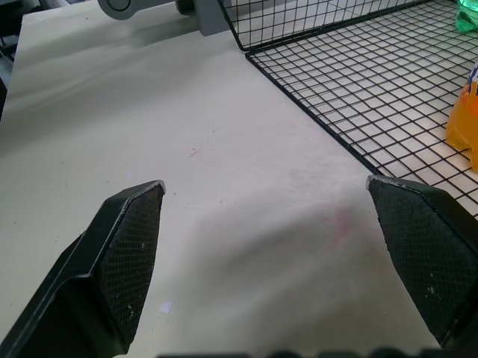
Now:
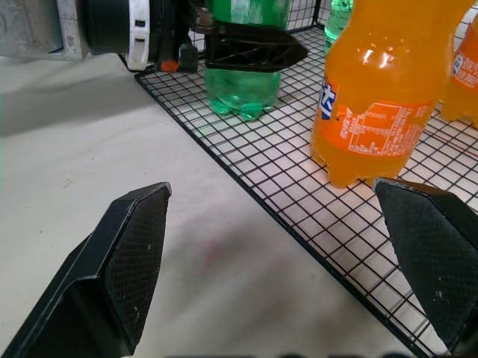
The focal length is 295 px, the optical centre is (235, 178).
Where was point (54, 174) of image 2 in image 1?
[181, 143]
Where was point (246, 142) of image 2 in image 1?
[368, 121]
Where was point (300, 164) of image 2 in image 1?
[432, 147]
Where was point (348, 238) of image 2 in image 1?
out of view
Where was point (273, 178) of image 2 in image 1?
[401, 160]
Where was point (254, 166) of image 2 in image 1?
[378, 146]
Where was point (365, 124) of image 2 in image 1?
out of view
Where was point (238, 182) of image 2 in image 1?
[362, 161]
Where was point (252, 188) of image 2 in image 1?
[378, 168]
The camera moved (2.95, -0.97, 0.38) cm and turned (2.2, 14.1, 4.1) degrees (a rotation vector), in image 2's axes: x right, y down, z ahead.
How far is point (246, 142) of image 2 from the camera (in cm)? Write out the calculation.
Match in image 1: (368, 121)
Lens distortion: small
Corrected for the turn = (368, 121) rotated by (-2.2, -14.1, -4.1) degrees = (284, 130)
Shift in x = 284 - 246 = 38 px
Pixels from centre = 284 - 235 = 49 px
Depth = (focal length * move right - pixels from centre * move ahead) / shift = (295 * 2.95 - 49 * 0.38) / 38 = (870.25 - 18.62) / 38 = 851.63 / 38 = 22.4 cm
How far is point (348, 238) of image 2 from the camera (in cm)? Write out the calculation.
Match in image 1: out of view, so can't triangulate
Depth by eye ≈ 16.5 cm
